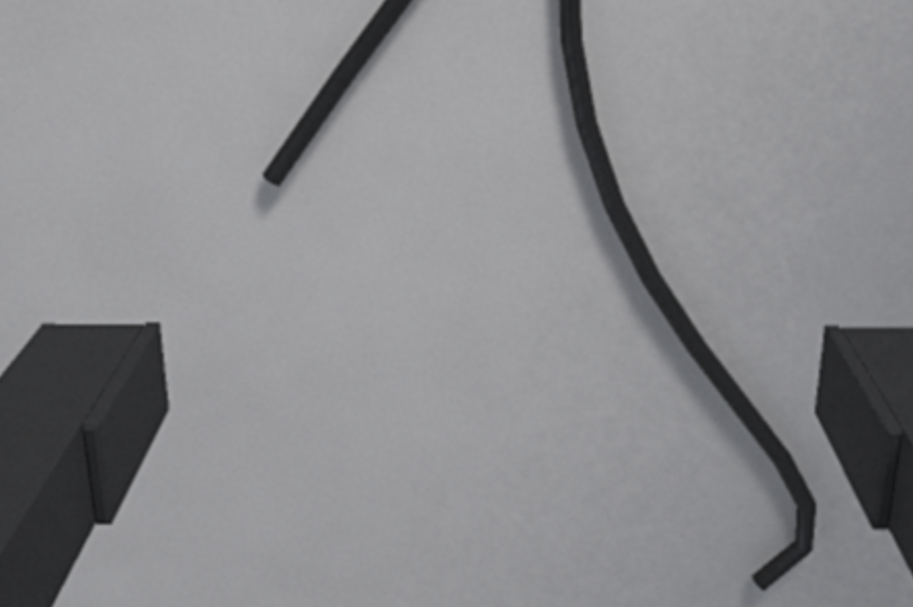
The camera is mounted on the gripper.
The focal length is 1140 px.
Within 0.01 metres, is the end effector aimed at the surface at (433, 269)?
no
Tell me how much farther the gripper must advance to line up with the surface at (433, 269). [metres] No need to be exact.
~0.07 metres
